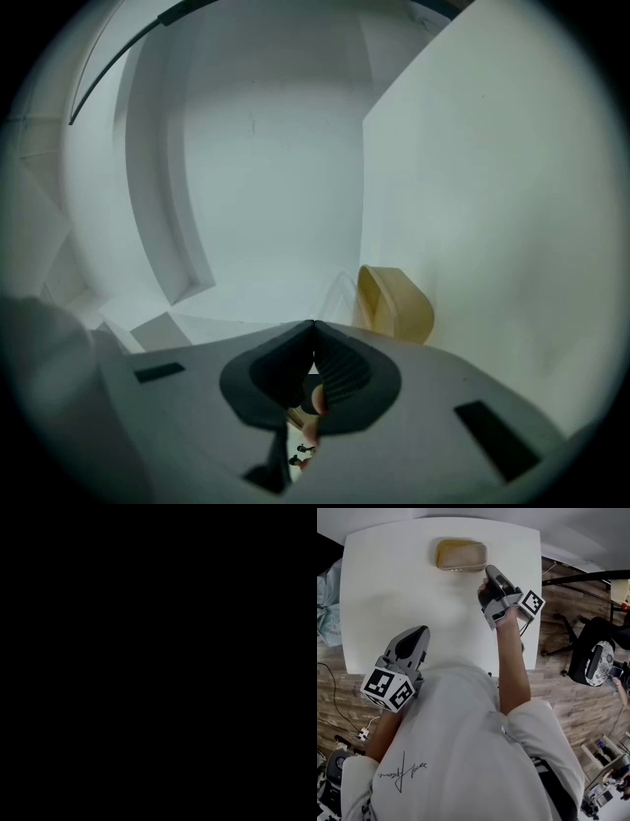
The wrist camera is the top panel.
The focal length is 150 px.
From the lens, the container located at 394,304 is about 4.5 in away.
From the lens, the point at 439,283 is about 4.2 in away.
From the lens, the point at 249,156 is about 15.7 in away.
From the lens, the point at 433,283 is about 4.5 in away.
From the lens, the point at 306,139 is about 15.2 in away.
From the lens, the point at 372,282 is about 8.1 in away.
